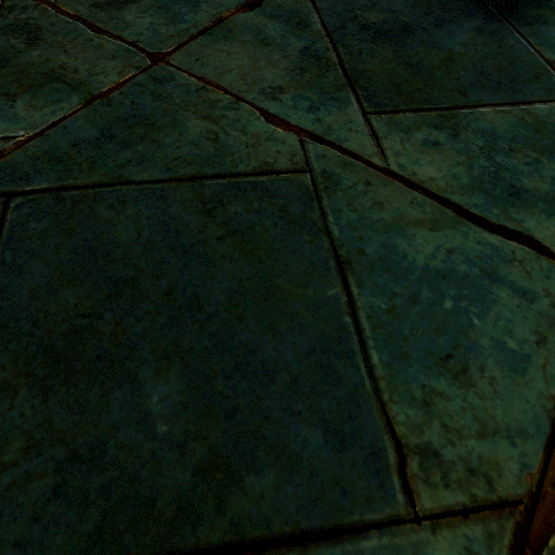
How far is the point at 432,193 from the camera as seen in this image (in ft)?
10.0

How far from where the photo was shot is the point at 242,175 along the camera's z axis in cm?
312

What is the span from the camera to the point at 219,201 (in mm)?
2989

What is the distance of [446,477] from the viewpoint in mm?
2168

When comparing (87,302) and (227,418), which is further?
(87,302)

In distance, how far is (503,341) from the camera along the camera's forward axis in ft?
8.24

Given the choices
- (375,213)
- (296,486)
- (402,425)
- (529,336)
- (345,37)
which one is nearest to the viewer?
(296,486)

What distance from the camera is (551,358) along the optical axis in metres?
2.47

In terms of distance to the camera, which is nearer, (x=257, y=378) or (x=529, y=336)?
(x=257, y=378)

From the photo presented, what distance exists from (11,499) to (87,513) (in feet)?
1.26

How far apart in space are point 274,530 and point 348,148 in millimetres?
2694

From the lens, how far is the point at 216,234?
2843 millimetres

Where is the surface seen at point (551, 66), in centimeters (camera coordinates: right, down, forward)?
(289, -223, 392)

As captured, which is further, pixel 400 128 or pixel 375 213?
pixel 400 128

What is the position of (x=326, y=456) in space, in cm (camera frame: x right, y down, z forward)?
(26, 92, 220)

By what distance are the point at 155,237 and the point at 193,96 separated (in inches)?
63.7

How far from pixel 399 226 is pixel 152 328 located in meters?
1.86

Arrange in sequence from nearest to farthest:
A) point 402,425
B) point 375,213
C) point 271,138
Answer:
point 402,425 → point 375,213 → point 271,138

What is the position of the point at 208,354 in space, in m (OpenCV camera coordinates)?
(-0.41, 0.45, 2.44)

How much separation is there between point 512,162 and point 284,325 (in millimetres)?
2416

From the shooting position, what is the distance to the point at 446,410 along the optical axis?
7.60 feet

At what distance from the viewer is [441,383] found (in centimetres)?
239

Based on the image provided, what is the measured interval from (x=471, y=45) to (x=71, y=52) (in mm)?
4289
